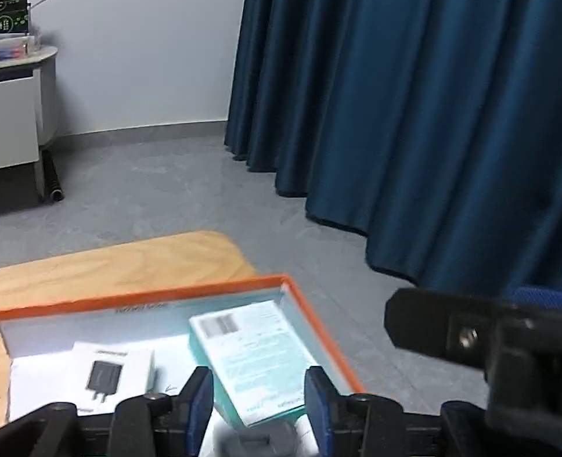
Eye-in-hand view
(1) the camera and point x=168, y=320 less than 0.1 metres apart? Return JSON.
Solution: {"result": false}
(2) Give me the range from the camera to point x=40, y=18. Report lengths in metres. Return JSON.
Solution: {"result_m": 1.182}
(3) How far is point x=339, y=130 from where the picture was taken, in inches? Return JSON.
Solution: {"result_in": 46.3}
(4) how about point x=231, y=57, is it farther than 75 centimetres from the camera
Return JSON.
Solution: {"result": true}
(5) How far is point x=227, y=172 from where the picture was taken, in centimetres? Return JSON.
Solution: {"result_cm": 155.0}
